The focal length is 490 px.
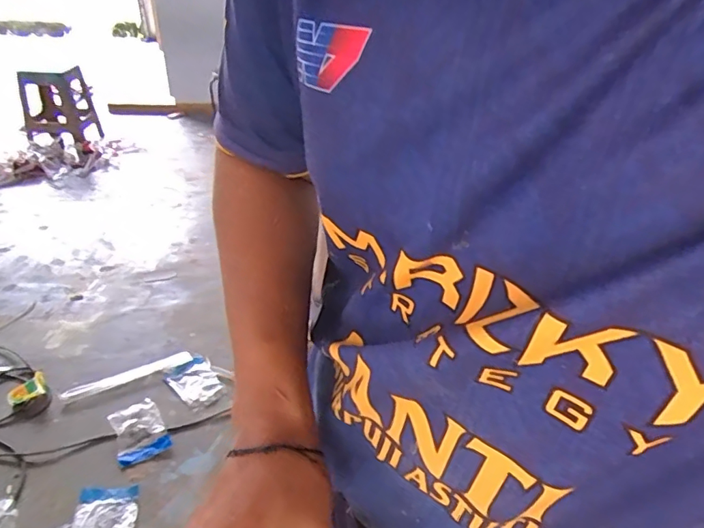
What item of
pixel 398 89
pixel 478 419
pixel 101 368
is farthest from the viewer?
pixel 101 368

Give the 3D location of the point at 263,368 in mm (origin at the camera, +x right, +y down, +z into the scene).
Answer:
(-54, 64, 303)

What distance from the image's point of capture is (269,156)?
35.7cm

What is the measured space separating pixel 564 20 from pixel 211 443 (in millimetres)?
1385

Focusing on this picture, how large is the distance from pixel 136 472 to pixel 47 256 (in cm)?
122.4

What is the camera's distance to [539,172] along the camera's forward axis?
17.5 cm

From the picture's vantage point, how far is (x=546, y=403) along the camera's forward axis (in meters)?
0.197

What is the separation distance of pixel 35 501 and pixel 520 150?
1471mm

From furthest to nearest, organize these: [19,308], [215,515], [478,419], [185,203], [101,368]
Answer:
[185,203]
[19,308]
[101,368]
[215,515]
[478,419]

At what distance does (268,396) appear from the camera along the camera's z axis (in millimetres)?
297

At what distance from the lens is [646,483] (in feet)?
0.640

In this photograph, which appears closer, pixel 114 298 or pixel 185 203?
pixel 114 298

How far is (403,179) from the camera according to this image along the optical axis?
8.04 inches

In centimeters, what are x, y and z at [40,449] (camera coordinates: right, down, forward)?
(-83.9, 50.1, 133.7)

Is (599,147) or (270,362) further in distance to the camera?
(270,362)

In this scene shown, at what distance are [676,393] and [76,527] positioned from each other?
1.368m

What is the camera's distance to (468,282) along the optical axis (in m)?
0.216

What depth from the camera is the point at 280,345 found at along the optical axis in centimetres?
30.9

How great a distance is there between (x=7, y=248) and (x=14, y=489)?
4.091ft

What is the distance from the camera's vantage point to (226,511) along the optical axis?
267mm

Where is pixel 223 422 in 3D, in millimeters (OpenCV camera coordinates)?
(-357, 441, 1375)

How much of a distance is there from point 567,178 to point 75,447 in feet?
5.007

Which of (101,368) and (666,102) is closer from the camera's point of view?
(666,102)
